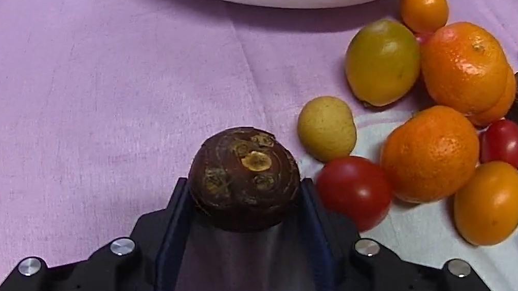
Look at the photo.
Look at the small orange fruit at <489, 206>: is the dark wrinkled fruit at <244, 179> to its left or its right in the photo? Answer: Left
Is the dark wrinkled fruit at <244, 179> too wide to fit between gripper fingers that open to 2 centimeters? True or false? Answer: True
